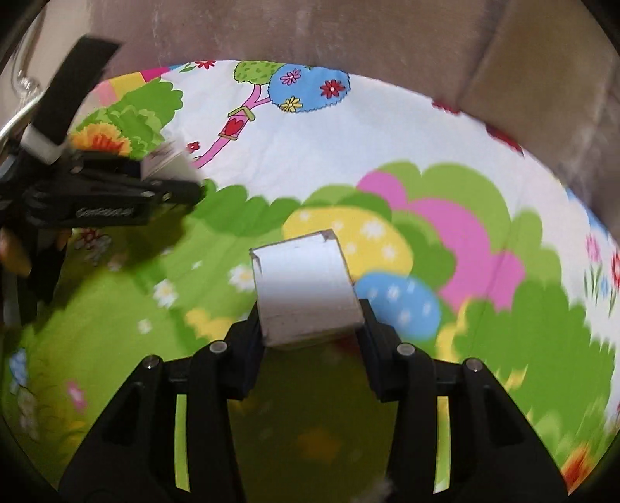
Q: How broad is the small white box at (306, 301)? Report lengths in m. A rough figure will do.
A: Approximately 0.04 metres.
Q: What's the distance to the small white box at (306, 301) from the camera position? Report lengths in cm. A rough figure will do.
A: Approximately 9 centimetres.
